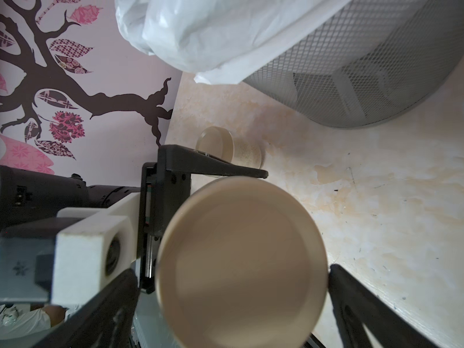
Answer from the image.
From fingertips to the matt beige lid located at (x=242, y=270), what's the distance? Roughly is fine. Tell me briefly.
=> Something like 1 centimetre.
